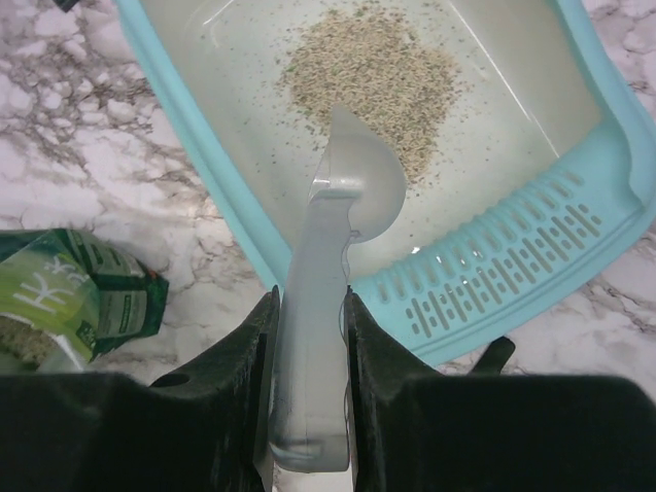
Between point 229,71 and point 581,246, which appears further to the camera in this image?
point 229,71

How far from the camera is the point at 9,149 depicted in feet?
1.588

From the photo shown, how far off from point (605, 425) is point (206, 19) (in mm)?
543

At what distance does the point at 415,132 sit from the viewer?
16.66 inches

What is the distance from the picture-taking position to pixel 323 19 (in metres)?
0.448

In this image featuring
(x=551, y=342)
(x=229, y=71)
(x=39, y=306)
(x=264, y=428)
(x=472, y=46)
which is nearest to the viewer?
(x=264, y=428)

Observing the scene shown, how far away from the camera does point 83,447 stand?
0.034 m

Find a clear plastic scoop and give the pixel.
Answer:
(338, 205)

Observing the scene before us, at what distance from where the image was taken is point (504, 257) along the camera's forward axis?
0.305m

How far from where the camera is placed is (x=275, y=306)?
0.128 m

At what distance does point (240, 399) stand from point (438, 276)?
0.261 meters

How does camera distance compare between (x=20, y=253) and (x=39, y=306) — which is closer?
(x=39, y=306)

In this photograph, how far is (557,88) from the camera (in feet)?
1.214

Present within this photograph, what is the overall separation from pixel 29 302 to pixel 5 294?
1.4 centimetres

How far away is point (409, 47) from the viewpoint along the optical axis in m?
0.432

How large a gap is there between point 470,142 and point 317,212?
0.991 ft

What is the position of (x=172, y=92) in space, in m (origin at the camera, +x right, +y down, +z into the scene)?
(-0.112, -0.111, 0.290)

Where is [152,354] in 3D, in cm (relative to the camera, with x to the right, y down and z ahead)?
(-19.2, 11.9, 44.1)
